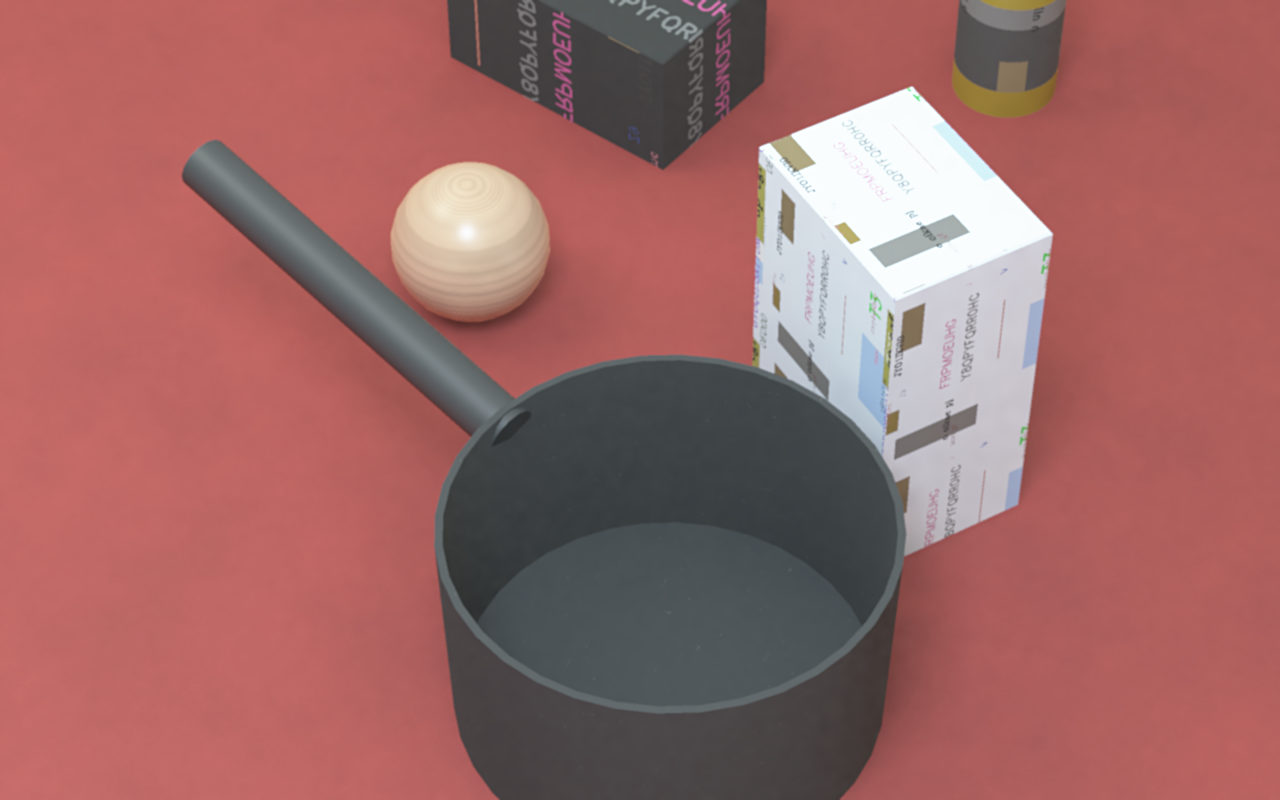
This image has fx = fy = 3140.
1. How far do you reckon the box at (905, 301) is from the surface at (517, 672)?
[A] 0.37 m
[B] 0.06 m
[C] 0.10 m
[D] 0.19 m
D
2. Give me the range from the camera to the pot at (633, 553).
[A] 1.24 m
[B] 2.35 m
A
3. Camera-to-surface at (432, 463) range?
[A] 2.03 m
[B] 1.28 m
B
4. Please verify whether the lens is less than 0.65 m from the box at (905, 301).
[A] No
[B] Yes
A
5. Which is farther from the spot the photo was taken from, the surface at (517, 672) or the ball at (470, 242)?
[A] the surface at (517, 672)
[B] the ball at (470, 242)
B
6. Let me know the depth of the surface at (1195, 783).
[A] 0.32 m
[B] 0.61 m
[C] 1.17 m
C
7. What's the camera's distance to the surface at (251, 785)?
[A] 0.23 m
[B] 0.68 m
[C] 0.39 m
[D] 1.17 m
D
